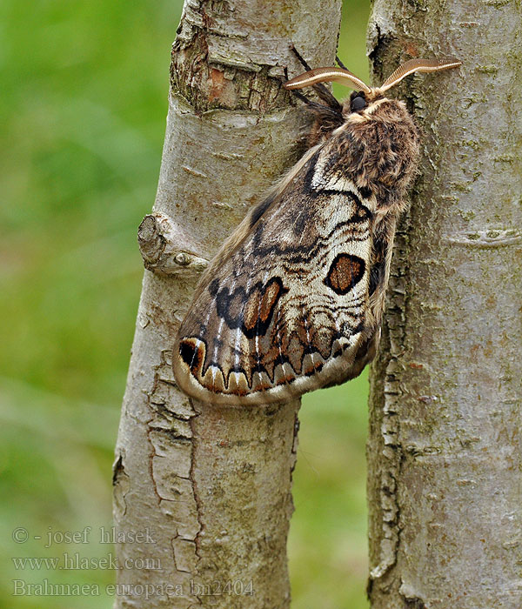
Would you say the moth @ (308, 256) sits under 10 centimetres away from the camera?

no

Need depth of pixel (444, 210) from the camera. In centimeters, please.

13.9 centimetres

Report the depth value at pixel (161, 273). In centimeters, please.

13.9 centimetres

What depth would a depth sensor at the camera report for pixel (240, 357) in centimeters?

14.0 centimetres

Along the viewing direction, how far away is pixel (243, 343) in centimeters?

14.0 centimetres

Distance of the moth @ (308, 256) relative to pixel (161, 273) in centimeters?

1.8 centimetres

